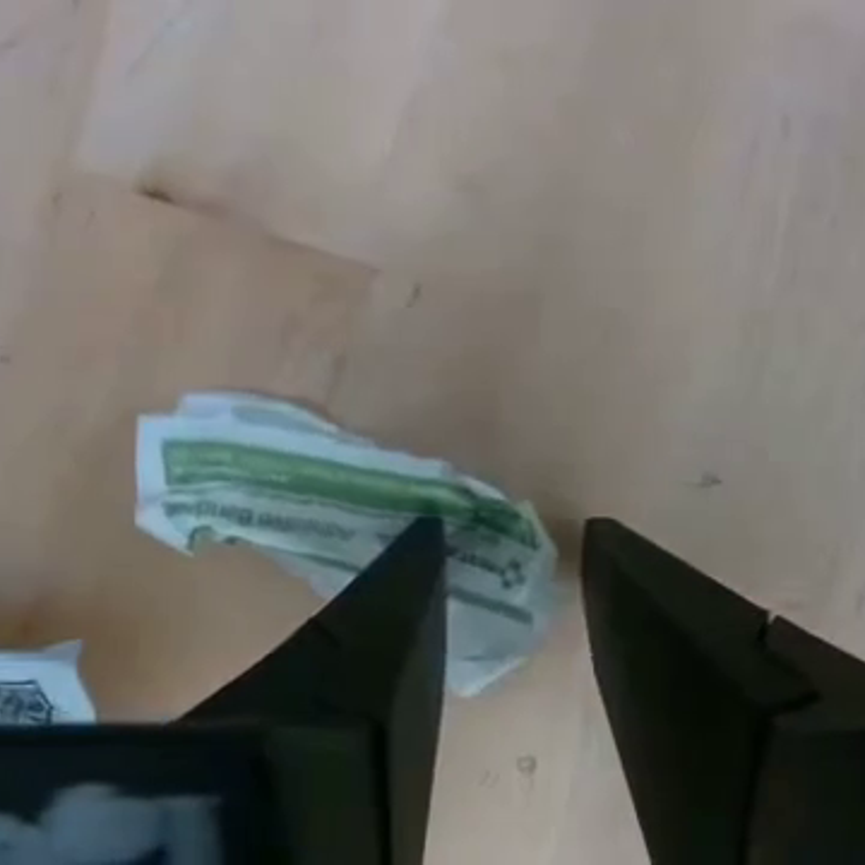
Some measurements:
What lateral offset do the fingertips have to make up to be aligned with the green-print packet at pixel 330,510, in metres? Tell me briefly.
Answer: It comes to 0.03 meters to the left.
